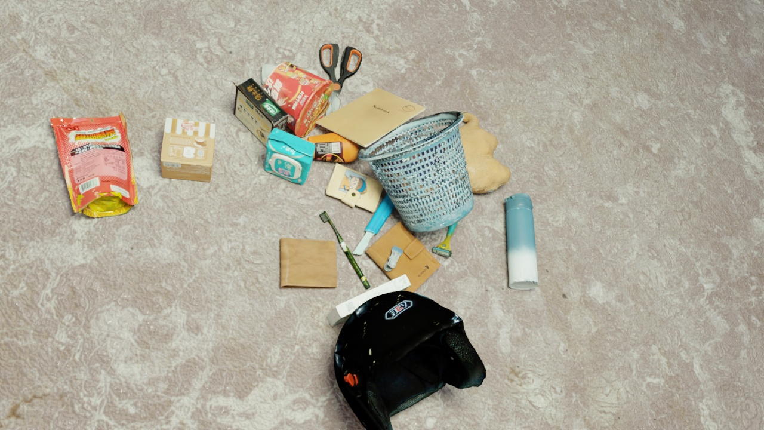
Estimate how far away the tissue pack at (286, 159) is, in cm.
109.8
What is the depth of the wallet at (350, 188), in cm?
117.9
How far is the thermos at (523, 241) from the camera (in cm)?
123.4
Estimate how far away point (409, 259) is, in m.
1.13
